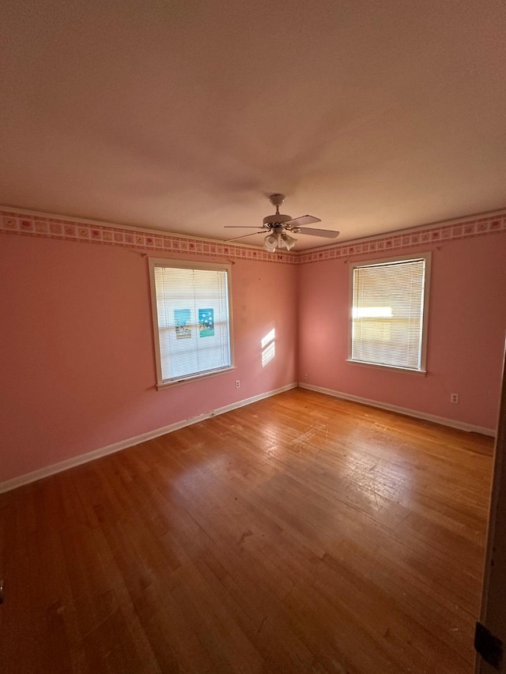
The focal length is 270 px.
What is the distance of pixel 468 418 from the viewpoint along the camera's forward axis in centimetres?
318

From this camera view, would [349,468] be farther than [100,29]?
Yes

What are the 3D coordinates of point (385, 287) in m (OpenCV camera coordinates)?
(1.86, -0.70, 3.75)

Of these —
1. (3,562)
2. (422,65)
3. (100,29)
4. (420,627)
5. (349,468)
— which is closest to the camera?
(100,29)

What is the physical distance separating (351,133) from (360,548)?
8.22ft

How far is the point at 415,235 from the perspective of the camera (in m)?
3.40

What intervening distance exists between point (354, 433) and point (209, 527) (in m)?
2.03

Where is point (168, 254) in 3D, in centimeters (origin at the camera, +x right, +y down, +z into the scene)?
(-104, -101, 329)

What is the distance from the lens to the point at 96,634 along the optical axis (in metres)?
1.32

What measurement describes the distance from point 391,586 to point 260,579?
739mm

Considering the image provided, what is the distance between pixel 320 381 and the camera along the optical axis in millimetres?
4730

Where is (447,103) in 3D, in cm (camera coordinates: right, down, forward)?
(91, -109, 125)

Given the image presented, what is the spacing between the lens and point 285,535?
72.9 inches

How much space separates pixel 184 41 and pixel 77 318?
2480mm

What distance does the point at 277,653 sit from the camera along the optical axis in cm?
123

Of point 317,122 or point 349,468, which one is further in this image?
point 349,468

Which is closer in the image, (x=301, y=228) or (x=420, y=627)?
(x=420, y=627)

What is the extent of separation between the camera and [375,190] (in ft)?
7.29

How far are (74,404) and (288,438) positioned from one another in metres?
2.35

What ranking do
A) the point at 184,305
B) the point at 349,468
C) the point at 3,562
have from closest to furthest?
the point at 3,562
the point at 349,468
the point at 184,305

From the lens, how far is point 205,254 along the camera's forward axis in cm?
363

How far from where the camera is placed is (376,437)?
312 cm

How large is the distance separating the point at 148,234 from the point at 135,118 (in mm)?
1950
